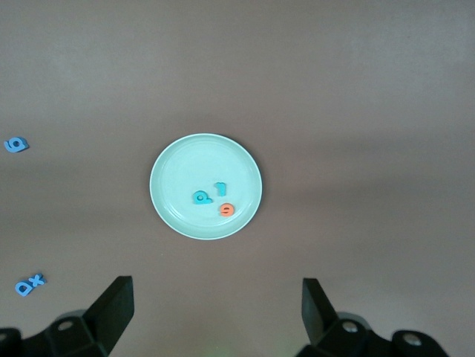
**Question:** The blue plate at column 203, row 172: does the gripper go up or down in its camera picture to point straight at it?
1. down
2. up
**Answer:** 2.

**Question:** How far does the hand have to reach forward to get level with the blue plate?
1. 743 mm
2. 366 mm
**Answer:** 2.

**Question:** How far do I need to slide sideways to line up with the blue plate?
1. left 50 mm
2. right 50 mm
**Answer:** 1.

